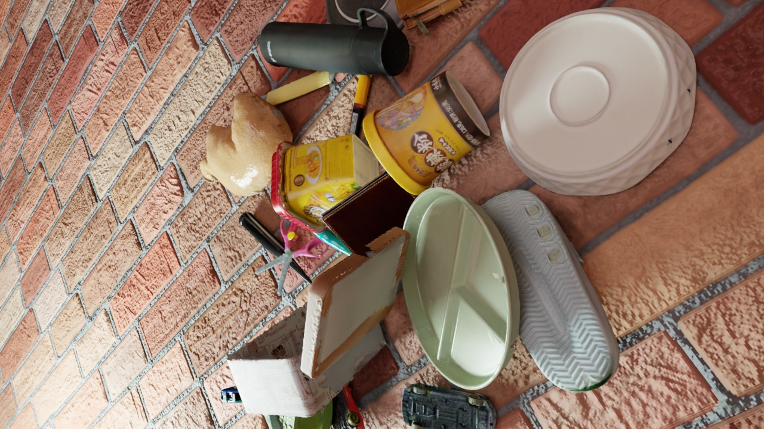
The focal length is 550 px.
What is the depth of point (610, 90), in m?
0.559
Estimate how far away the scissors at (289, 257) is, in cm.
83.6
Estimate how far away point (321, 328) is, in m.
0.614
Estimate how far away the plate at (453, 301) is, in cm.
62.6
